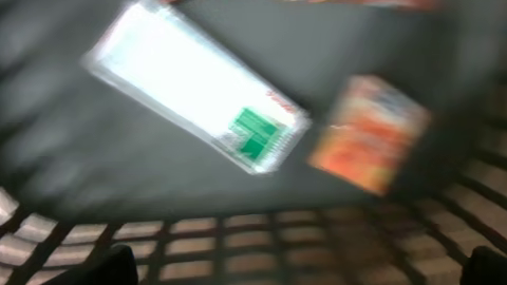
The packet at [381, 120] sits 16 centimetres from the gripper's fingertips.
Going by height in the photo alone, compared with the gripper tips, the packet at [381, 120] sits higher.
